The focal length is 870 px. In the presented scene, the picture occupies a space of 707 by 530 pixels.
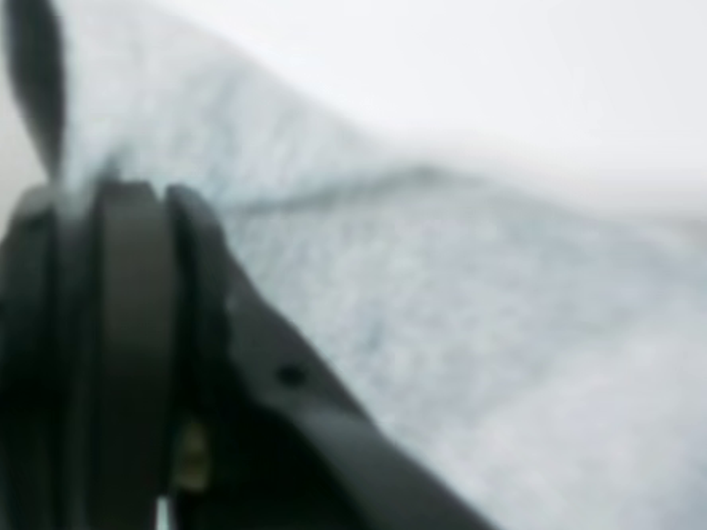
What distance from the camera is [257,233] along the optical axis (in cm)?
14.7

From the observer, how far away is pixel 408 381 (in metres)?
0.161

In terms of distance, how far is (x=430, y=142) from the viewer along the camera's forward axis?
16.7 cm

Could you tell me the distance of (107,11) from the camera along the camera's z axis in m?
0.144

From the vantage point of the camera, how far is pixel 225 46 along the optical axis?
0.502 feet

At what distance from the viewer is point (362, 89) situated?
16.3 cm

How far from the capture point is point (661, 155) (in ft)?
0.612

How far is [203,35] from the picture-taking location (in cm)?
15.2

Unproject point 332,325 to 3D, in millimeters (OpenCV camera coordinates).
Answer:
(-4, 10, 154)

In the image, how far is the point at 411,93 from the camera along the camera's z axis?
0.546 ft
